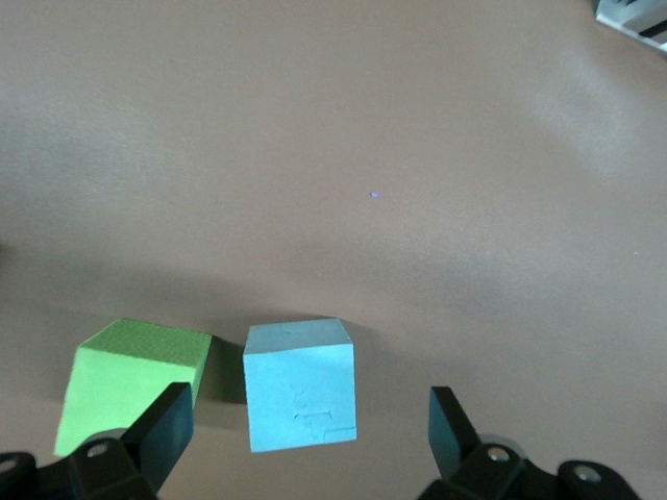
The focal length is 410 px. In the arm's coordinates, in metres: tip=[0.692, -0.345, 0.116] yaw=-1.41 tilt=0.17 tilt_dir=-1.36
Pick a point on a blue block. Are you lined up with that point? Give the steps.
Blue block: at (297, 364)
Spot straight below the gripper: (300, 358)
Error right in the picture ≈ -0.002 m
Error up in the picture ≈ -0.004 m
Picture right, in the arm's axes = (cos(yaw), sin(yaw)) = (cos(-1.41), sin(-1.41)) = (0.160, -0.987)
Picture up, in the arm's axes = (-sin(yaw), cos(yaw)) = (0.987, 0.160)
Move = error right × picture right + error up × picture up = -0.002 × (0.160, -0.987) + (-0.004) × (0.987, 0.160) = (-0.004, 0.001) m
New position = tip + move = (0.692, -0.345) + (-0.004, 0.001) = (0.688, -0.344) m
Length of the move = √((-0.004)² + 0.001²) = 0.004 m
Lined up (within 0.02 m)? 0.004 < 0.02, so yes
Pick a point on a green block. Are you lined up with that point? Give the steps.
Green block: at (126, 365)
Spot straight below the gripper: (300, 358)
Error right in the picture ≈ -0.091 m
Error up in the picture ≈ 0.002 m
Picture right, in the arm's axes = (cos(yaw), sin(yaw)) = (cos(-1.41), sin(-1.41)) = (0.160, -0.987)
Picture up, in the arm's axes = (-sin(yaw), cos(yaw)) = (0.987, 0.160)
Move = error right × picture right + error up × picture up = -0.091 × (0.160, -0.987) + 0.002 × (0.987, 0.160) = (-0.013, 0.090) m
New position = tip + move = (0.692, -0.345) + (-0.013, 0.090) = (0.679, -0.255) m
Length of the move = √((-0.013)² + 0.090²) = 0.091 m
Lined up (within 0.02 m)? 0.091 ≥ 0.02, so no
